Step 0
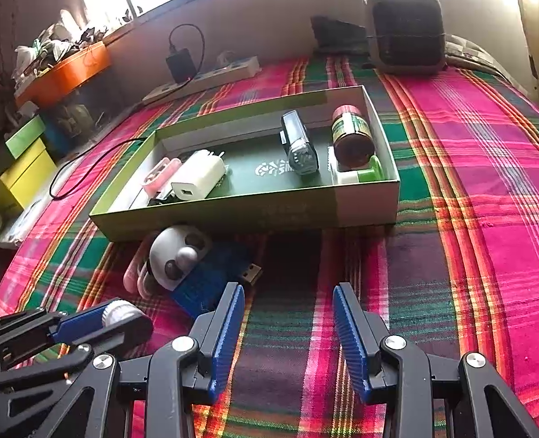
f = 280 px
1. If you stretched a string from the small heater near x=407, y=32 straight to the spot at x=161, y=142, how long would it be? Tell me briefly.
Best guess: 35.8cm.
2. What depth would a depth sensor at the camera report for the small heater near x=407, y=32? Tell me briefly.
The depth is 28.0cm.
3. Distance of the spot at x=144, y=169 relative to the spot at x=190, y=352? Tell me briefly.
25.5cm
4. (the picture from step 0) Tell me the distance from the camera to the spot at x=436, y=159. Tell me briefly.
Close to 19.2cm.
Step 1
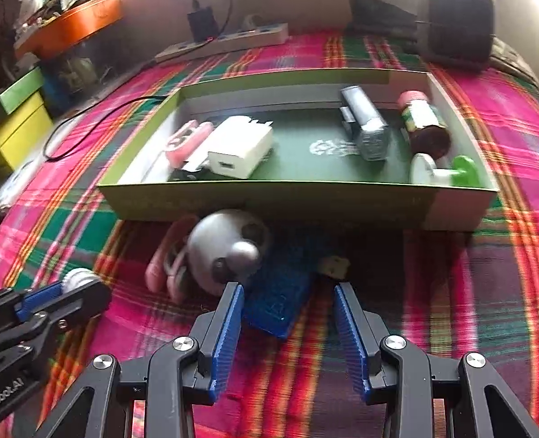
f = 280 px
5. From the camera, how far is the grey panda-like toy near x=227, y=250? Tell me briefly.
Somewhere near 12.7cm.
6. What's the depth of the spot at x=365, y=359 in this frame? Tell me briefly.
Its depth is about 7.0cm.
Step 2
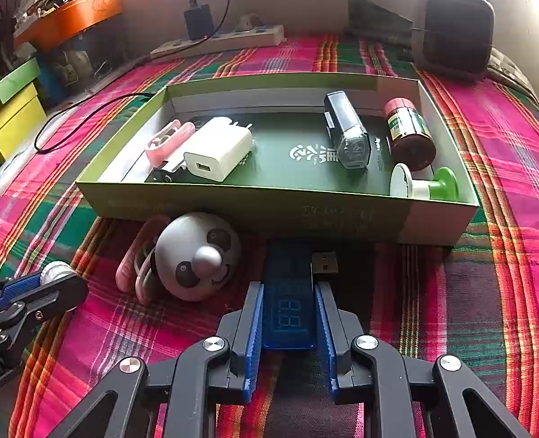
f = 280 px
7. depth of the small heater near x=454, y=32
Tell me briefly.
Somewhere near 23.3cm.
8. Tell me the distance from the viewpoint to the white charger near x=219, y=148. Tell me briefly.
Around 17.4cm.
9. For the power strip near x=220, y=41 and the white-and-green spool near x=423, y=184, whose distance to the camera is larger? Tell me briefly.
That would be the power strip.
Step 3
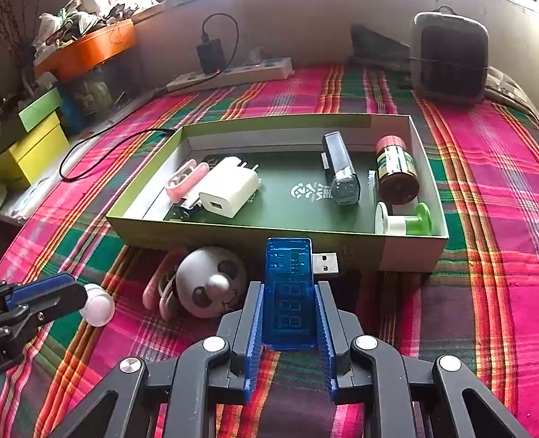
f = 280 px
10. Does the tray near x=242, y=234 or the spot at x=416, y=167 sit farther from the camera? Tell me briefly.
The spot at x=416, y=167 is more distant.
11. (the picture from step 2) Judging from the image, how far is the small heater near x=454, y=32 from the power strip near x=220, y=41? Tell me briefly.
roughly 37.1cm
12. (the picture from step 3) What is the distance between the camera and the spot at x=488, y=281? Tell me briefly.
The camera is 13.5cm from the spot at x=488, y=281.
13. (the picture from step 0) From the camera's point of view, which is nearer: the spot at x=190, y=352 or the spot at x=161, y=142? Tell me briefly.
The spot at x=190, y=352 is nearer the lens.
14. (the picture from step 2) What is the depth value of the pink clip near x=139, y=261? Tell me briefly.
13.8cm.
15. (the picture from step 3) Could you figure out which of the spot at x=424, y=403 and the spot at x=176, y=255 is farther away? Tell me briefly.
The spot at x=176, y=255, by depth.
